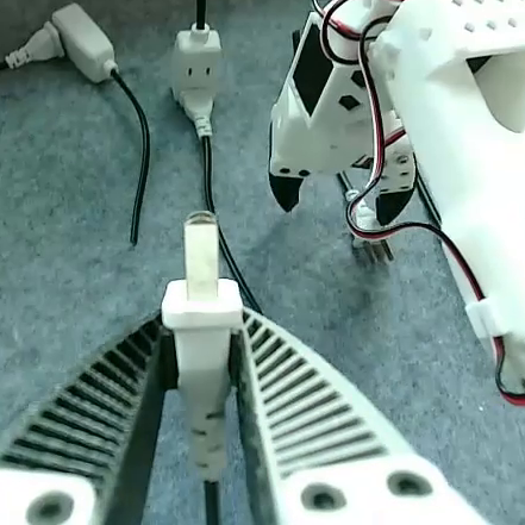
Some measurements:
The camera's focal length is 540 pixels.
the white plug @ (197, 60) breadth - 3.0 centimetres
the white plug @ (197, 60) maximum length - 5.9 centimetres
